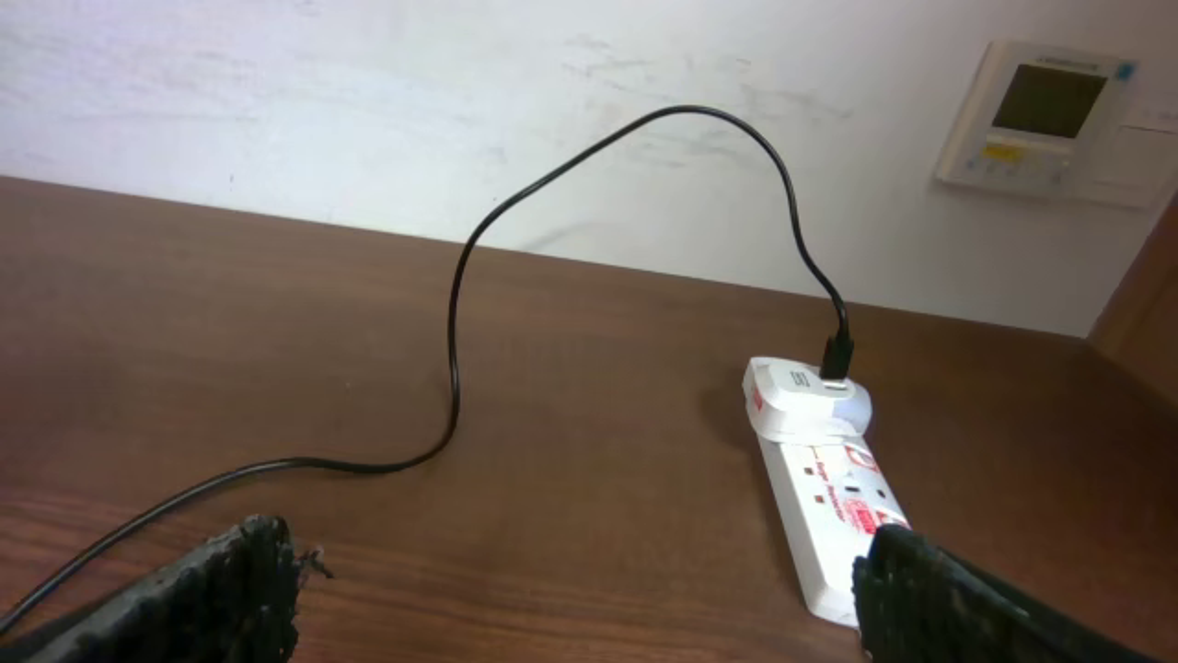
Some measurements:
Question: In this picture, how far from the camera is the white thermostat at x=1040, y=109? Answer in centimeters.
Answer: roughly 52 centimeters

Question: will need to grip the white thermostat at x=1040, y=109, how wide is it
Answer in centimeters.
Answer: roughly 13 centimeters

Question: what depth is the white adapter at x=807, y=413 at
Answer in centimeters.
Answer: roughly 36 centimeters

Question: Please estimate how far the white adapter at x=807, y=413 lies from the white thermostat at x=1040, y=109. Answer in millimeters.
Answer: roughly 401 millimeters

